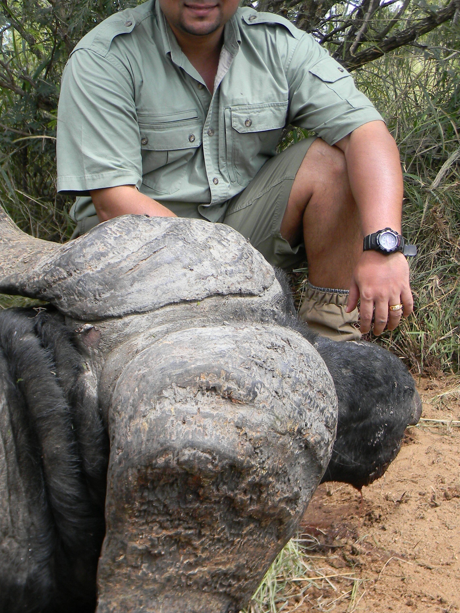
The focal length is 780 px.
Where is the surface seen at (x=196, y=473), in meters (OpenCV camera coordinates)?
(-0.06, 0.28, 1.31)

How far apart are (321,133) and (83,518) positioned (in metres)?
2.04

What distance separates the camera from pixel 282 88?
3.26 meters

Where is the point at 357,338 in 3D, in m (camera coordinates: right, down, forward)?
(0.47, 0.12, 2.90)

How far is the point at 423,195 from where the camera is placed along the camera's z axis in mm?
3806

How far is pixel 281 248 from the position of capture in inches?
133

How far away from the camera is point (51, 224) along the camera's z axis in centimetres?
394

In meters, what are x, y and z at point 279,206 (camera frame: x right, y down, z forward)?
(0.20, -0.41, 3.22)

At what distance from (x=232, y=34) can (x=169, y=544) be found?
2.41 metres

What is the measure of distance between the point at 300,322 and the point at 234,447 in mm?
644

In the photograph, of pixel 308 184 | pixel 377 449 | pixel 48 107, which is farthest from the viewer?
pixel 48 107

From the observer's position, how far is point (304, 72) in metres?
3.24

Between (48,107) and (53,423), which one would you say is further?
(48,107)

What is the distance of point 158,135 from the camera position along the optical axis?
320 centimetres

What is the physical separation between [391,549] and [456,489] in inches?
16.5

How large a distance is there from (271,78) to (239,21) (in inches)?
11.3

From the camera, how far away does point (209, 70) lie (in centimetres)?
328

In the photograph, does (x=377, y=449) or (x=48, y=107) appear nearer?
(x=377, y=449)

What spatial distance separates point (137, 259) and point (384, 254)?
112cm

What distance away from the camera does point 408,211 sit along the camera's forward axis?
381 centimetres

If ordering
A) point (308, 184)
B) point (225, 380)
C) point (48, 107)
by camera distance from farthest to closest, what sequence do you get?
point (48, 107) > point (308, 184) > point (225, 380)

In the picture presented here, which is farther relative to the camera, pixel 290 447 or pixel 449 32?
pixel 449 32

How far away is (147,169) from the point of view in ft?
10.7
